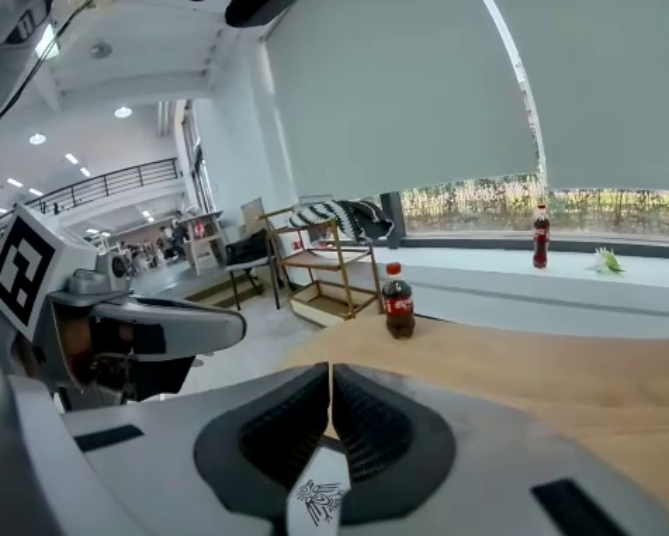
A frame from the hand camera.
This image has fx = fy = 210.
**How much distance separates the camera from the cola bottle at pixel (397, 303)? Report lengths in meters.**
Somewhere near 0.404 m.

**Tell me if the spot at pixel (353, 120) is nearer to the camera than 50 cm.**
Nope

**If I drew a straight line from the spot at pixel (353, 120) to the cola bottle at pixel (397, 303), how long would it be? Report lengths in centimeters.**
Estimated: 127.0 cm.

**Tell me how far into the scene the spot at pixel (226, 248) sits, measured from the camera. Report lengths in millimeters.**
Maybe 1900 mm.

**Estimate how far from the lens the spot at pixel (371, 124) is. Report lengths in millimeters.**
Around 1104 mm.

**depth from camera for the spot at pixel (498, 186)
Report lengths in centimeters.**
87.9 cm.

